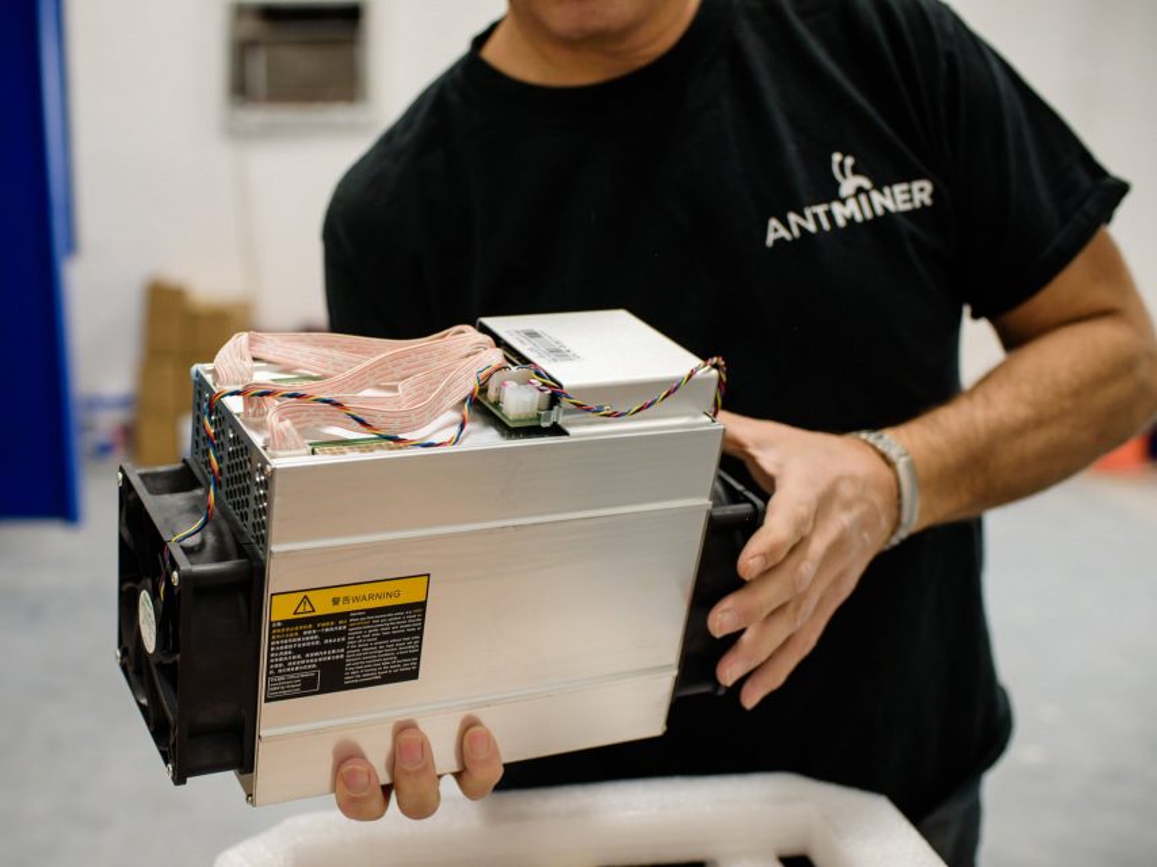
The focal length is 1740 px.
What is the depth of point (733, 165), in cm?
108.5
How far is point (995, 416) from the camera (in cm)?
107.6
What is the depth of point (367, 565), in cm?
80.4
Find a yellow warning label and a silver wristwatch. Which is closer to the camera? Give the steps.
Yellow warning label: pixel (348, 596), depth ≈ 80.7 cm
Silver wristwatch: pixel (904, 481), depth ≈ 99.7 cm
Depths: 80.7 < 99.7
Answer: yellow warning label
